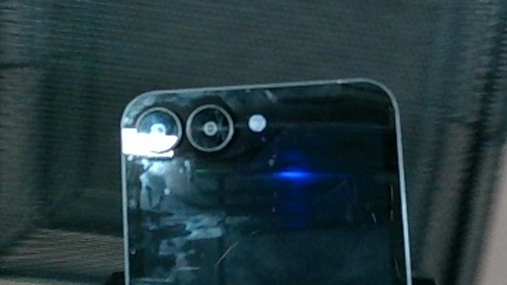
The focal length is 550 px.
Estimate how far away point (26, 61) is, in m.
0.285
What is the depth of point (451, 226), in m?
0.288
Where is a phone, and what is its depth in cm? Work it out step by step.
Position in the image: (270, 280)
Edge pixels: (127, 256), (407, 239)
Span in the image = sqrt((407 - 127)^2 + (256 - 239)^2) = 281 px
Real span: about 7.4 cm
Distance = focal length * real span / span in the image = 550 * 7.4 / 281 = 14.5 cm
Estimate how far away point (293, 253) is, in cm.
14.3
